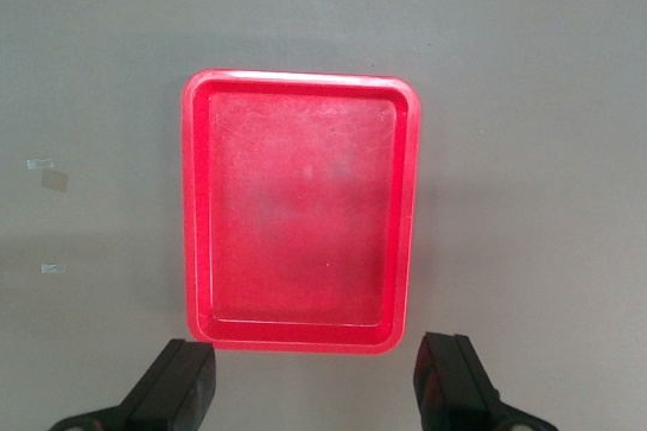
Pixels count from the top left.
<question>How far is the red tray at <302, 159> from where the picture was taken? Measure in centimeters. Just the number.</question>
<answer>55</answer>
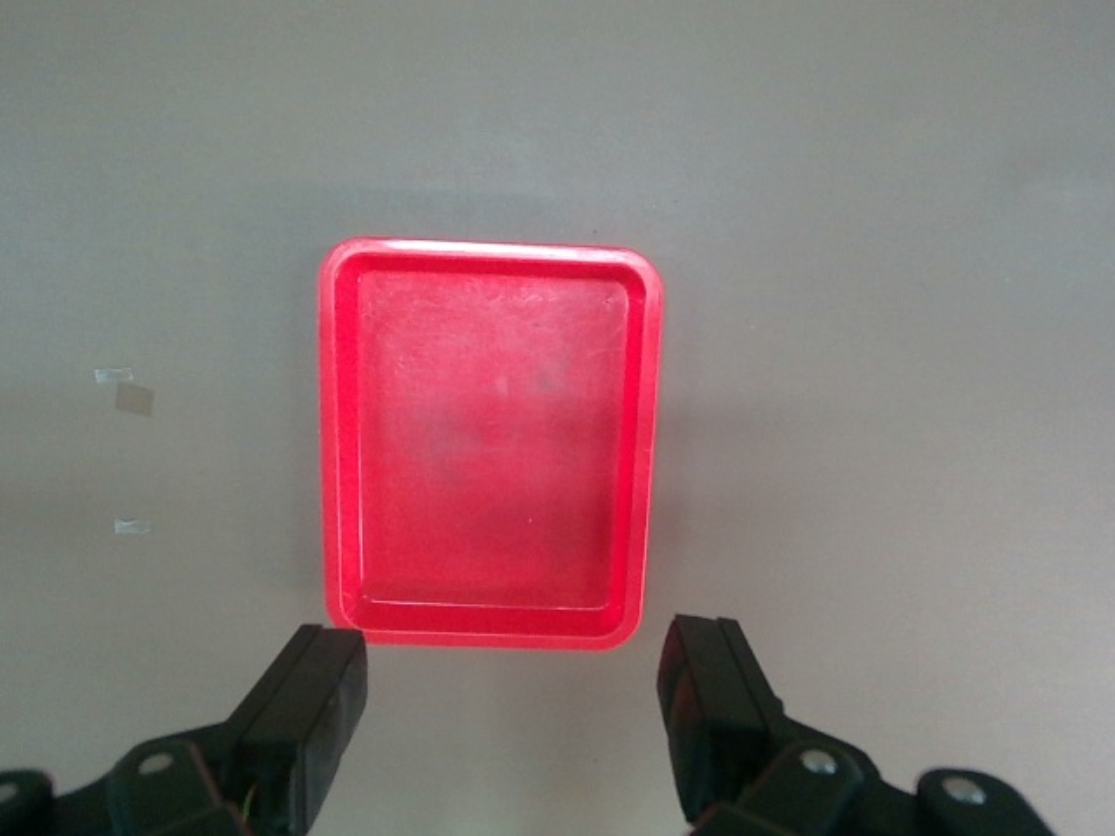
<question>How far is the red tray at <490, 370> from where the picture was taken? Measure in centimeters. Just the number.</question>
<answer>55</answer>
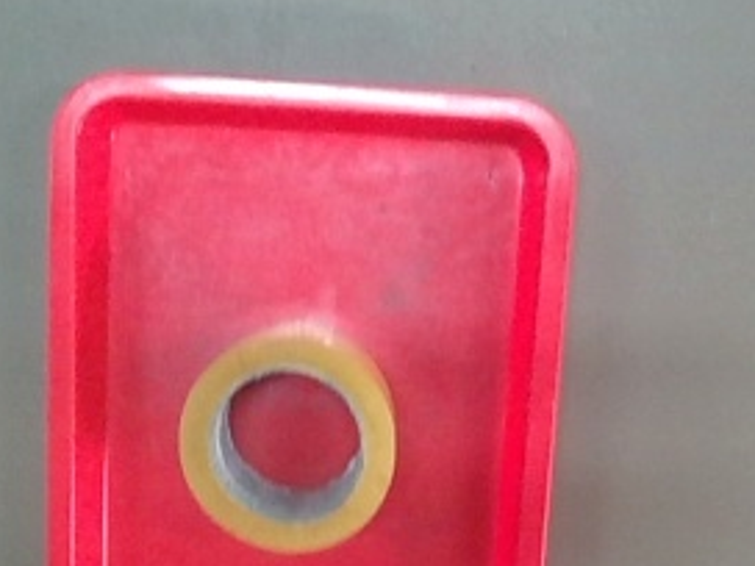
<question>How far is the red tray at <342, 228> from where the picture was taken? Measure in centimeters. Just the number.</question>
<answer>57</answer>
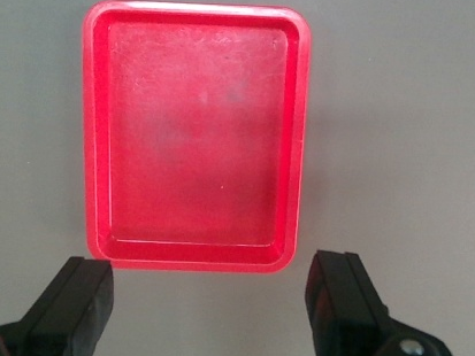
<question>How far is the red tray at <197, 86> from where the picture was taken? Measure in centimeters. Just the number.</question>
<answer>55</answer>
